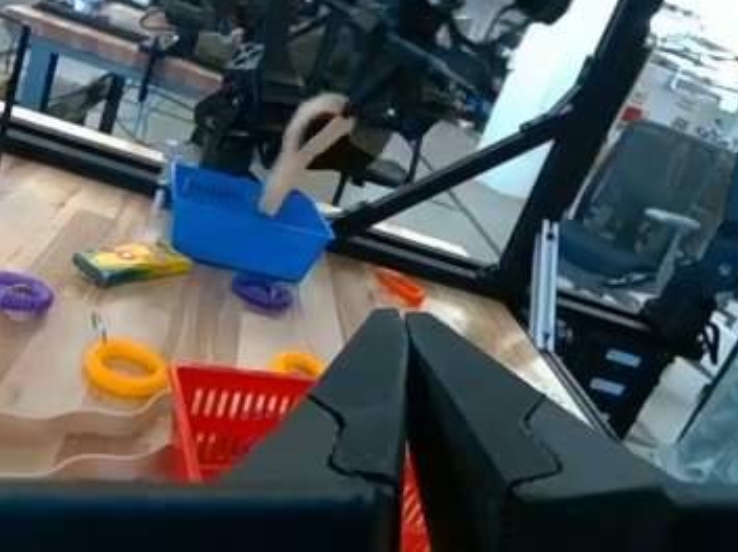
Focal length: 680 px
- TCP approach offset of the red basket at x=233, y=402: 8.1 in.
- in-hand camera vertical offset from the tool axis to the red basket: Down by 5.9 in.
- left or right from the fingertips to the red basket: Left.
